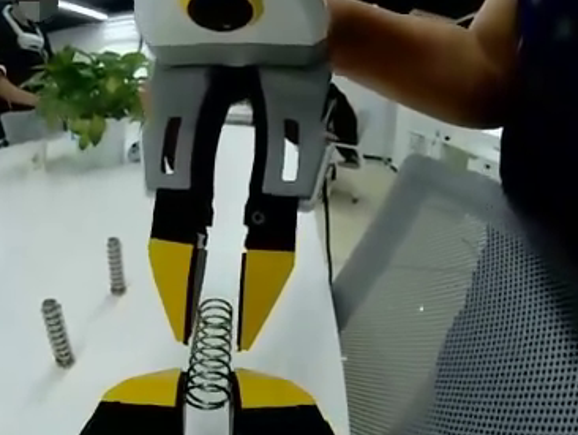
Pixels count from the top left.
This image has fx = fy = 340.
range delta the spot at (332, 370) minus the spot at (251, 49) - 116 mm
more remote of the spot at (8, 163) and the spot at (461, 226) - The spot at (8, 163)
viewer distance to the spot at (52, 344) - 182 mm
